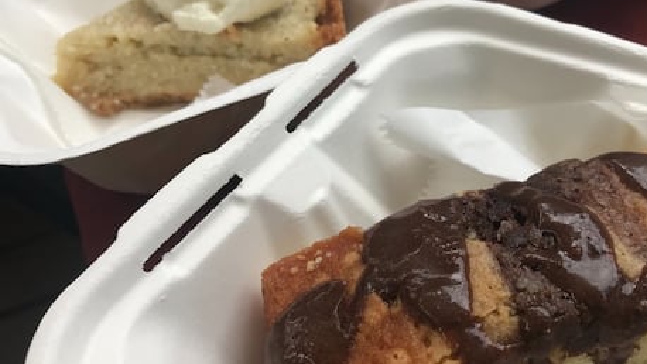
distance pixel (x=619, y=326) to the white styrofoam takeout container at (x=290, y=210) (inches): 3.2
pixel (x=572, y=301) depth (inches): 10.3
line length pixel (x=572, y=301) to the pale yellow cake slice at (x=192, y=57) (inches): 7.5
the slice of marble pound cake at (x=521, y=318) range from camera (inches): 10.3
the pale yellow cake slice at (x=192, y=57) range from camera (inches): 15.9
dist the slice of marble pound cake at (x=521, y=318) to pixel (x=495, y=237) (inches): 0.9
